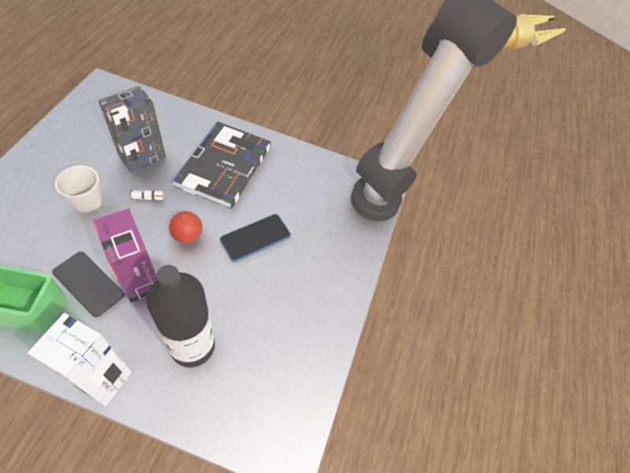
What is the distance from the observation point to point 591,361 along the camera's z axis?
180.2 centimetres

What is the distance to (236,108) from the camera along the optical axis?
233.1cm

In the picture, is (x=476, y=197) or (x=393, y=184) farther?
(x=476, y=197)

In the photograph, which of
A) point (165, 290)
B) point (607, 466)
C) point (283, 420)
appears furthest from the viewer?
point (607, 466)

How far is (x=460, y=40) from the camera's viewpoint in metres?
0.774

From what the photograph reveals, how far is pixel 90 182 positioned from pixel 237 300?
0.447 m

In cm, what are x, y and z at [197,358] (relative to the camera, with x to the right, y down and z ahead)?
(-21.9, 22.7, 82.1)

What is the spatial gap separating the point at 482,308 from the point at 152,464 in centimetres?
138.2

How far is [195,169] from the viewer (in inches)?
43.02

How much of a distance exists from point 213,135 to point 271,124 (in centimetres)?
118.1

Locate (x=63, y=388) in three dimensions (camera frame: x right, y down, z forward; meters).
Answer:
(-0.463, 0.279, 0.811)

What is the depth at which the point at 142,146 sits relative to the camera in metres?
1.051

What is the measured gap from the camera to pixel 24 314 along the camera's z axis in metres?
0.787

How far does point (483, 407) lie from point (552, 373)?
1.139 feet

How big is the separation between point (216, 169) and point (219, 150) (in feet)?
0.209

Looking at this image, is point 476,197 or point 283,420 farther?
point 476,197

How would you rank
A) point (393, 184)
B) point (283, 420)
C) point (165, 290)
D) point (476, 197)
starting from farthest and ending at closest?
point (476, 197) > point (393, 184) > point (283, 420) > point (165, 290)

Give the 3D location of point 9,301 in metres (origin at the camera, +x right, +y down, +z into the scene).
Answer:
(-0.611, 0.130, 0.881)

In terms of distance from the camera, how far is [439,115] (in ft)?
2.935

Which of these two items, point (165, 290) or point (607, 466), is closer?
point (165, 290)

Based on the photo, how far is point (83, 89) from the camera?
1219mm

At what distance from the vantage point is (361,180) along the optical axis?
111.8cm

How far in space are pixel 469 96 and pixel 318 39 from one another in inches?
38.78
